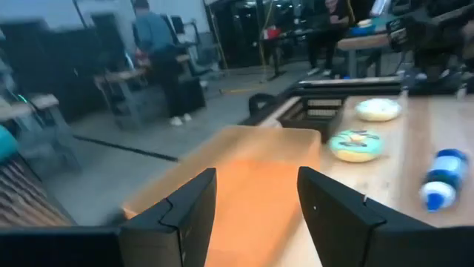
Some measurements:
1. Measure the gap from the fingertips to the small bottle at (440, 189).
About 10.9 inches
2. Along the gripper's pointing direction, would the donut at (356, 145) lie beyond a 20 inches advance? Reply YES or NO.
NO
3. Which side of the fingers is the donut at (356, 145) on, and how far over?
Right 7.3 inches
